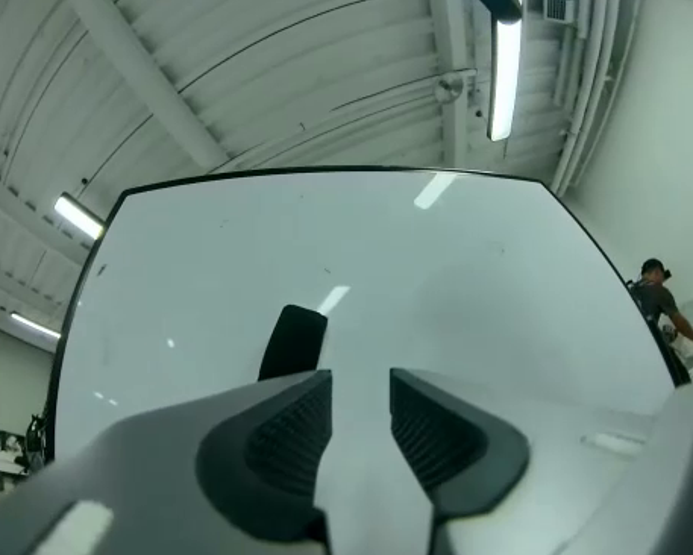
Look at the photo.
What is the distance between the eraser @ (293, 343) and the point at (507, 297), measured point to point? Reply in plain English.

The distance separating the eraser @ (293, 343) and the point at (507, 297) is roughly 31.4 cm.

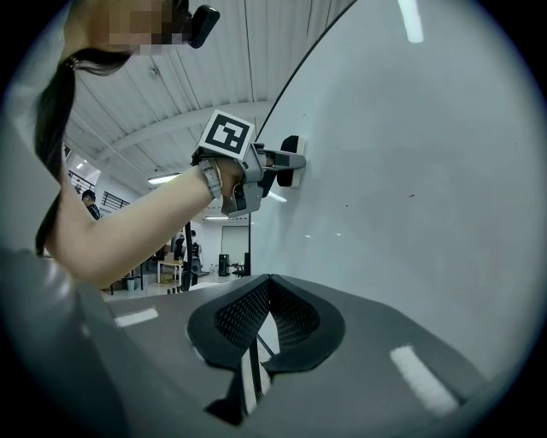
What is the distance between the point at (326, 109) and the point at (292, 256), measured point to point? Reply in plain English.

The distance separating the point at (326, 109) and the point at (292, 256) is roughly 29.7 cm.

